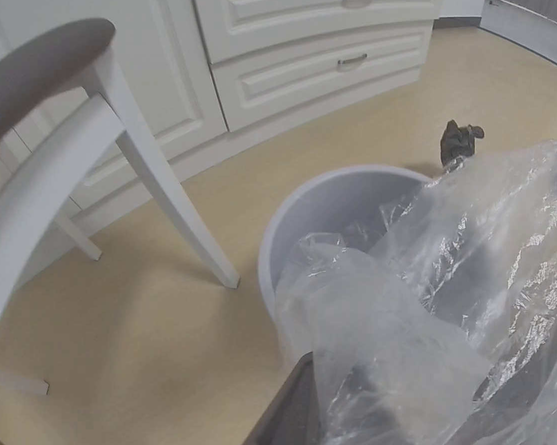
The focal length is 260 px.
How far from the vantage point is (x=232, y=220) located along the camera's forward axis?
577mm

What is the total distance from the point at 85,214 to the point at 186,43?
0.450m

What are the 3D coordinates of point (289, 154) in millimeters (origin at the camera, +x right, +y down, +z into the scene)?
(25, -180, 678)

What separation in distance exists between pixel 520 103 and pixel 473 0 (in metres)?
1.462

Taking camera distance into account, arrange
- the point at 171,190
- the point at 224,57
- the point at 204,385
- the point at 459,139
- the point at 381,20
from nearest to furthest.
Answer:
the point at 171,190 < the point at 204,385 < the point at 459,139 < the point at 224,57 < the point at 381,20

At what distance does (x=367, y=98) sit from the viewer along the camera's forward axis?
31.47 inches

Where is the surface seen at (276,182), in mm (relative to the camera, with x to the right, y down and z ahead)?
(-6, -96, 624)

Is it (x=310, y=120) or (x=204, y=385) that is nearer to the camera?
(x=204, y=385)

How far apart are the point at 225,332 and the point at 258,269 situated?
0.269 metres

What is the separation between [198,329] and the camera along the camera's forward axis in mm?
446

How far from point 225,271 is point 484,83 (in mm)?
1282

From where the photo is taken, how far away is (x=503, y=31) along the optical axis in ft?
4.666

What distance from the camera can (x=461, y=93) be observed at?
0.791 m

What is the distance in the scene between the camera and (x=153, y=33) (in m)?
0.395

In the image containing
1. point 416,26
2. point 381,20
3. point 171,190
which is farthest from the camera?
point 416,26

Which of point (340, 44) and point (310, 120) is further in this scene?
point (310, 120)

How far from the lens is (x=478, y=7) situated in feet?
4.441

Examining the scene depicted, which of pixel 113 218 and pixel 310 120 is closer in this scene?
pixel 113 218

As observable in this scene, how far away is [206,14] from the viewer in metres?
0.407

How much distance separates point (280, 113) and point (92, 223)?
566mm

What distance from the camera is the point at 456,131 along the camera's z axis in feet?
1.420

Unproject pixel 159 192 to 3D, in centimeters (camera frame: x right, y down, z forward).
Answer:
(-12.8, -3.2, 27.1)

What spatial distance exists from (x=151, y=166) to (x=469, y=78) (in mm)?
1298
